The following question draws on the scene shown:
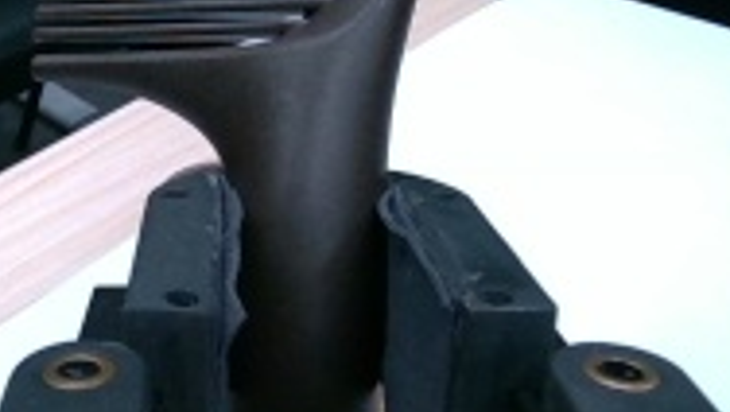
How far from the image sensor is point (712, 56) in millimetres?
436

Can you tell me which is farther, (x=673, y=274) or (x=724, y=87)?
(x=724, y=87)

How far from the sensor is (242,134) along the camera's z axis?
0.321ft

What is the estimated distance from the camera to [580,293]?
0.969 ft

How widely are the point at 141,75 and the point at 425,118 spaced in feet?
0.912

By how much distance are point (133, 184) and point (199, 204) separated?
10.29 inches

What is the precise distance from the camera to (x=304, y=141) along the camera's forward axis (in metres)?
0.098

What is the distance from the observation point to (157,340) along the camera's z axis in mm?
76

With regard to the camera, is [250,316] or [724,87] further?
[724,87]

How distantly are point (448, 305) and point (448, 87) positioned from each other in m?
0.321

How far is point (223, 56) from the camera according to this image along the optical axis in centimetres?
9.8

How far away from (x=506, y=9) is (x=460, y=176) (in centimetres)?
15.4

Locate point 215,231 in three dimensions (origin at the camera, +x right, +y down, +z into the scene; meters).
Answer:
(-0.016, 0.003, 0.091)

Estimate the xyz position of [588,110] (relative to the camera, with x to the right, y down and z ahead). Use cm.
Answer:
(9.5, -4.1, 38.7)

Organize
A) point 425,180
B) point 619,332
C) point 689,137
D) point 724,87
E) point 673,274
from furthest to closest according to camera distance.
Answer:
1. point 724,87
2. point 689,137
3. point 673,274
4. point 619,332
5. point 425,180

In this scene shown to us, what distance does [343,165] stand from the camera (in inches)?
3.90

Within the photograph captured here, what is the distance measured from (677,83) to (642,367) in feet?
1.180

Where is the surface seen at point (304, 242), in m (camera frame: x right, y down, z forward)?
(-0.007, 0.004, 0.098)

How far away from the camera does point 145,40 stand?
101 millimetres

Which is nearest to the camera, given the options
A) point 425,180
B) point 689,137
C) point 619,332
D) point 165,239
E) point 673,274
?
point 165,239

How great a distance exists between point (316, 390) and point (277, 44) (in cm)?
4.0

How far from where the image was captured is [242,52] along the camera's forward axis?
97 millimetres

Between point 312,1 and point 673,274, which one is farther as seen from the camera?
point 673,274
